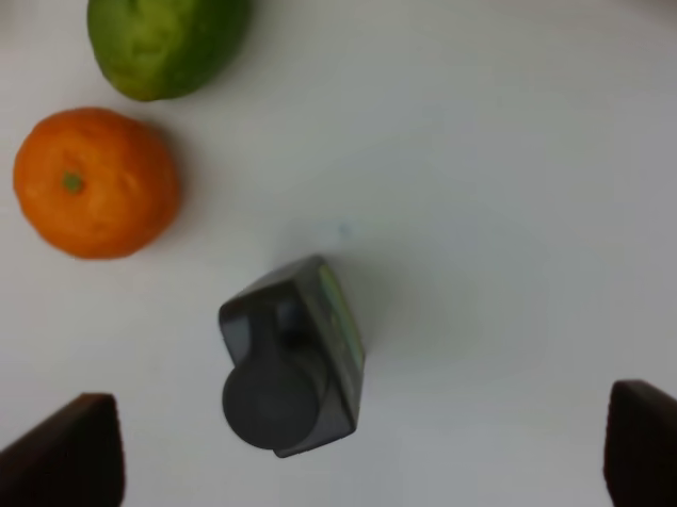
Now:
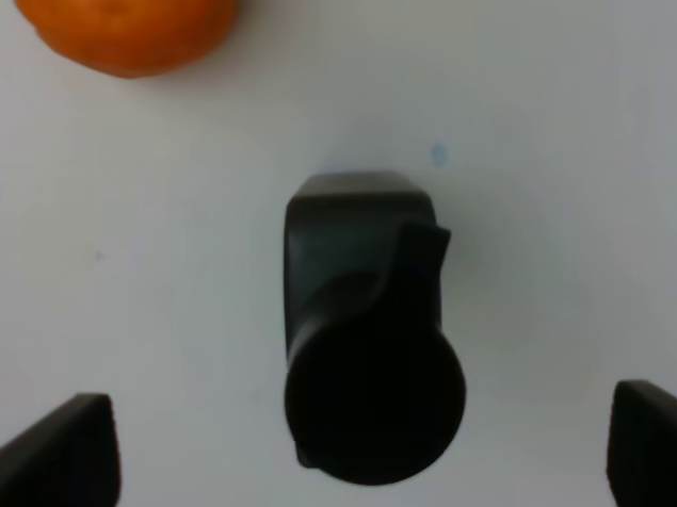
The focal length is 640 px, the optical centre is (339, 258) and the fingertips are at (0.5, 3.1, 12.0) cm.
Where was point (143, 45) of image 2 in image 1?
[122, 238]
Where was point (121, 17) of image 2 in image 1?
[102, 231]
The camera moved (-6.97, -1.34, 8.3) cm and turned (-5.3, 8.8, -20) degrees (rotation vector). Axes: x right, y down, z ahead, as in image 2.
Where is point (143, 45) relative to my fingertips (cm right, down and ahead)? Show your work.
In image 1: (122, 238)
Lens distortion: small
With the camera's turn undone = (122, 238) rotated by (5.3, -8.8, 20) degrees = (37, 79)
Parallax in x = 37 - 143 = -106 px
Pixels from centre = 37 - 339 = -302 px
Depth = (focal length × move right - pixels from centre × move ahead) / parallax = (640 × (-6.97) - (-302) × 8.3) / (-106) = (-4460.8 - (-2506.6)) / (-106) = -1954.2 / (-106) = 18.4 cm
Right of the camera = (x - centre x) × depth / focal length = (143 - 339) × 18.4 / 640 = -5.6 cm
Down from the camera = (y - centre y) × depth / focal length = (45 - 258) × 18.4 / 640 = -6.1 cm
From the fingertips = (right, down, depth) - fingertips = (-5.6, -6.1, 18.4) - (0.5, 3.1, 12.0) = (-6.1, -9.2, 6.4) cm
Would the fingertips close on that exact spot? no
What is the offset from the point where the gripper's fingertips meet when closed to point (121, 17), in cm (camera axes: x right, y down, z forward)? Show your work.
In image 1: (102, 231)
Lens distortion: small
With the camera's turn undone = (102, 231) rotated by (5.3, -8.8, 20) degrees = (17, 64)
Parallax in x = 17 - 121 = -104 px
Pixels from centre = 17 - 339 = -322 px
Depth = (focal length × move right - pixels from centre × move ahead) / parallax = (640 × (-6.97) - (-322) × 8.3) / (-104) = (-4460.8 - (-2672.6)) / (-104) = -1788.2 / (-104) = 17.2 cm
Right of the camera = (x - centre x) × depth / focal length = (121 - 339) × 17.2 / 640 = -5.9 cm
Down from the camera = (y - centre y) × depth / focal length = (17 - 258) × 17.2 / 640 = -6.5 cm
From the fingertips = (right, down, depth) - fingertips = (-5.9, -6.5, 17.2) - (0.5, 3.1, 12.0) = (-6.4, -9.6, 5.2) cm
Would the fingertips close on that exact spot? no
